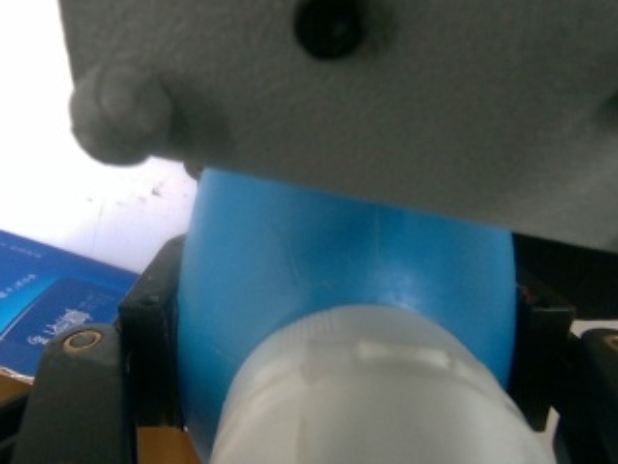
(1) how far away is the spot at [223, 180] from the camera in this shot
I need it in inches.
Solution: 3.0 in
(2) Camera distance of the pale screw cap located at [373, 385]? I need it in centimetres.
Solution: 4.9 cm
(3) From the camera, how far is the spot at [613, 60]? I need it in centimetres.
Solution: 3.8 cm
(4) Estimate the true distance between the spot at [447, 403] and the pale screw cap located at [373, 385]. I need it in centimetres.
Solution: 0.8 cm
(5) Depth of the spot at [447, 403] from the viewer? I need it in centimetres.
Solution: 4.8 cm
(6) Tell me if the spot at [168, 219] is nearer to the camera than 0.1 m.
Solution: no
